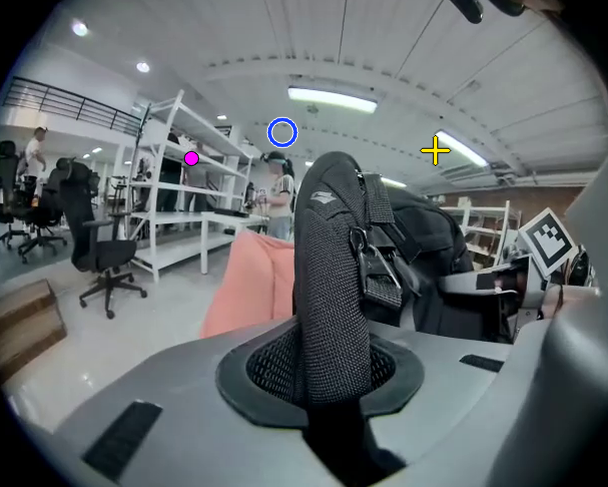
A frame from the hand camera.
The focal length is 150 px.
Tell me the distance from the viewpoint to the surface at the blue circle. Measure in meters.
3.45 meters
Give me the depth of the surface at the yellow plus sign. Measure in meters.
2.28 meters
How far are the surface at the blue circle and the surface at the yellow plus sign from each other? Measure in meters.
3.71 meters
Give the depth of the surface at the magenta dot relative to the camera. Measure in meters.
1.65 meters
